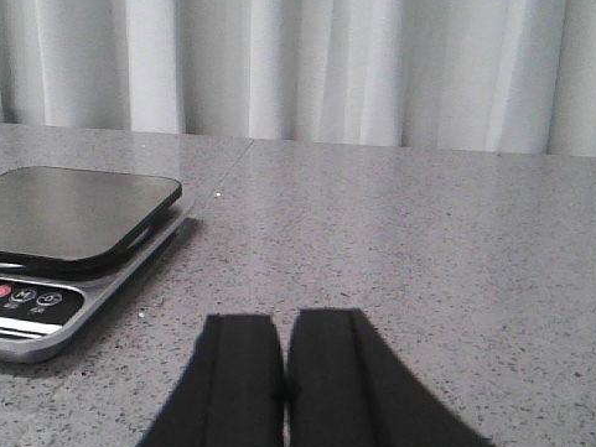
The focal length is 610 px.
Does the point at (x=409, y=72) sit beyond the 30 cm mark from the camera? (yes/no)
yes

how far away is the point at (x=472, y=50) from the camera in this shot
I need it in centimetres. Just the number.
68.0

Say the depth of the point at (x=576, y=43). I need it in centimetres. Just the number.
66.6

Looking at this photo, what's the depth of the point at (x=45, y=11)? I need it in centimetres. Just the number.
68.9

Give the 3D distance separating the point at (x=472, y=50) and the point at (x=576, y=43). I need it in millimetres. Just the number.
106

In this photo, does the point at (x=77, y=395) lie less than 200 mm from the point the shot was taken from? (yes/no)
no

